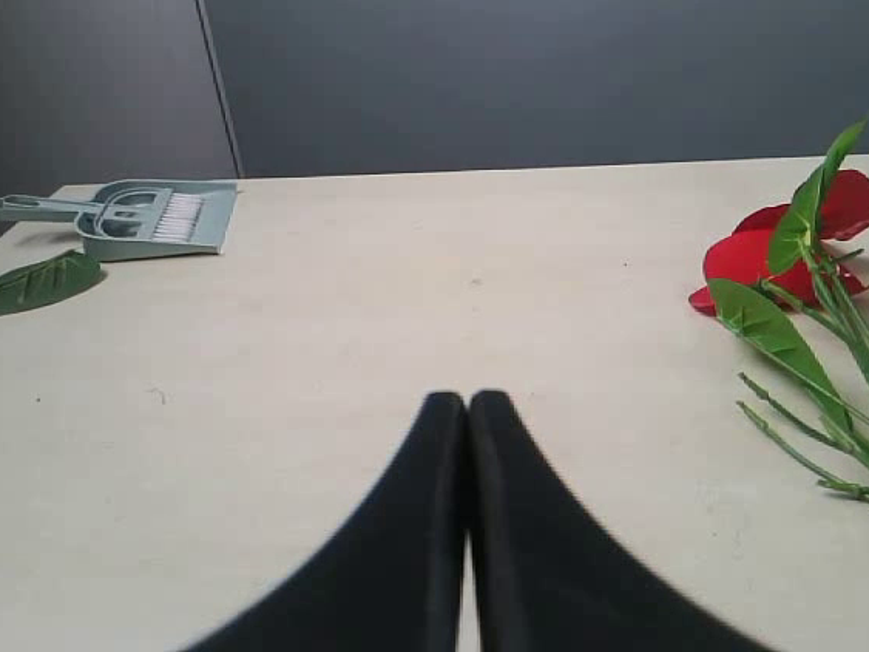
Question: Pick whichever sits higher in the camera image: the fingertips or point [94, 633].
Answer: the fingertips

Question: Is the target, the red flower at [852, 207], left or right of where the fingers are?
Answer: right

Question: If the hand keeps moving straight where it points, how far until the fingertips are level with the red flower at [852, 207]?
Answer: 0.352 m

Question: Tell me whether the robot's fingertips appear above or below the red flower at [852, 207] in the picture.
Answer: below

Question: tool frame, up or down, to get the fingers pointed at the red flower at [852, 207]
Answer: down

